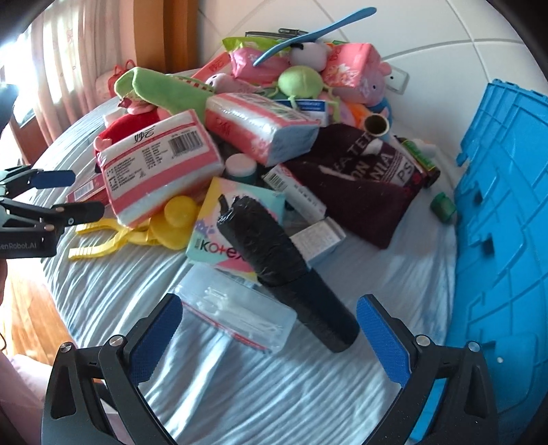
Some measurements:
Locate a dark maroon cloth with one point.
(363,185)
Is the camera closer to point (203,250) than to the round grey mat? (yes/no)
not visible
Check the photo: how much farther is point (291,159) than point (288,116)?
~3.6 centimeters
Point (291,92) or point (299,386): which one is farther away from the camera?
point (291,92)
